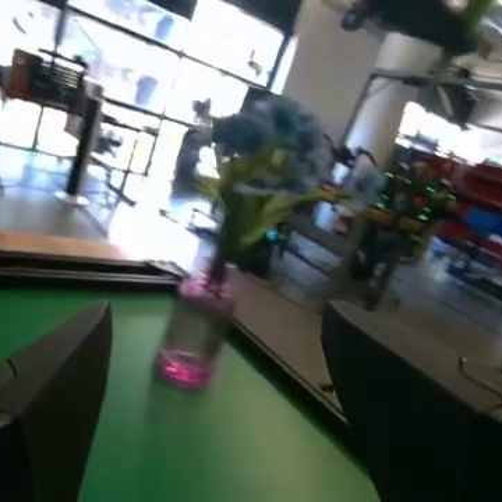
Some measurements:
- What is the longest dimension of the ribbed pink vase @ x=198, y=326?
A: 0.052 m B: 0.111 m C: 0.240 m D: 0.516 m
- B
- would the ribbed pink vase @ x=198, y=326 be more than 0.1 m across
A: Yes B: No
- B
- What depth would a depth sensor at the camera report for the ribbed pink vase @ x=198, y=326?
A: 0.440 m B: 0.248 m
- A
